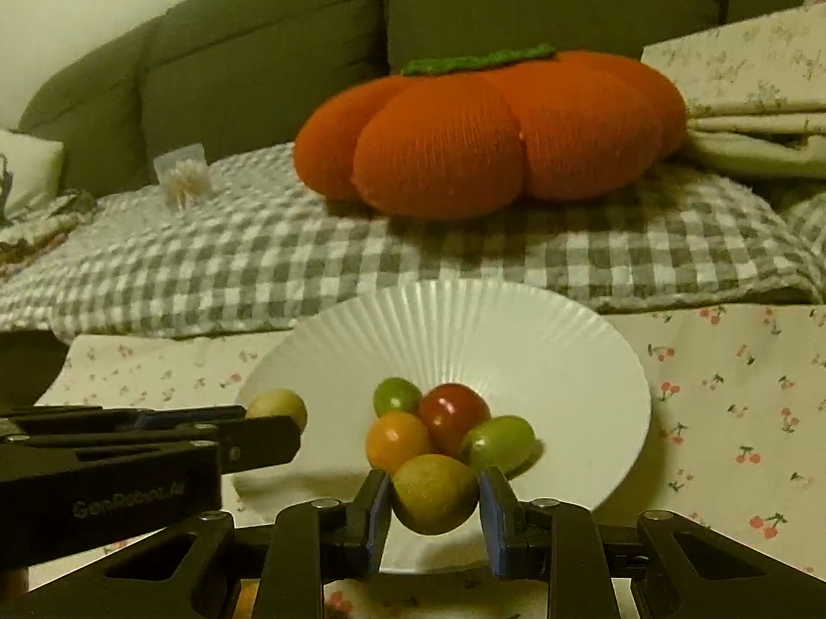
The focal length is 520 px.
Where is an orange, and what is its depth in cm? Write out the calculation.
Position in the image: (395, 439)
Edges: (367, 456), (424, 425)
Apparent span = √((424 - 367)² + (456 - 425)²) = 65 px
True span ≈ 3.1 cm
Distance from the camera = focal length · true span / apparent span = 520 · 3.1 / 65 = 24.8 cm
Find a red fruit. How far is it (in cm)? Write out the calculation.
Position in the image: (450, 410)
Edges: (432, 437), (471, 389)
Apparent span = √((471 - 432)² + (437 - 389)²) = 62 px
True span ≈ 3.0 cm
Distance from the camera = focal length · true span / apparent span = 520 · 3.0 / 62 = 25.2 cm
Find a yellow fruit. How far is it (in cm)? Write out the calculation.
Position in the image: (434, 491)
Edges: (434, 454), (434, 534)
Apparent span = 534 - 454 = 80 px
True span ≈ 2.1 cm
Distance from the camera = focal length · true span / apparent span = 520 · 2.1 / 80 = 13.7 cm
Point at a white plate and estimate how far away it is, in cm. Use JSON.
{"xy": [542, 360], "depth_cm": 28.5}
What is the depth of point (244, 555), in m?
0.084
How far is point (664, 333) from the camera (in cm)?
30.2
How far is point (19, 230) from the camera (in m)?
0.734
